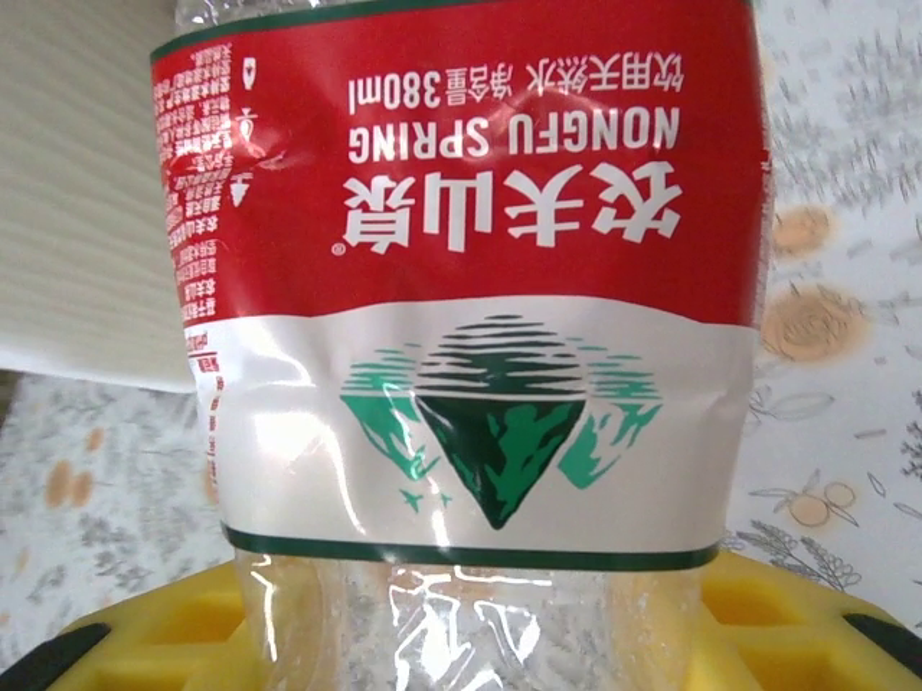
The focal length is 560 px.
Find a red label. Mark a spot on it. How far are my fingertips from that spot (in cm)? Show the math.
Where the fingertips would meet: pixel (472, 559), depth ≈ 9.3 cm
Red label: pixel (504, 147), depth ≈ 6.0 cm
Ahead = object depth − fingertip depth = 6.0 − 9.3 = -3.3 cm
Right of the fingertips ≈ 0.3 cm
Down from the fingertips ≈ -5.7 cm
Straight-line distance = √(ahead² + right² + down²) = √((-3.3)² + 0.3² + (-5.7)²) = 6.6 cm
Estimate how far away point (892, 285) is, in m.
0.199
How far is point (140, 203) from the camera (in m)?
0.269
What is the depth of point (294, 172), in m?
0.065
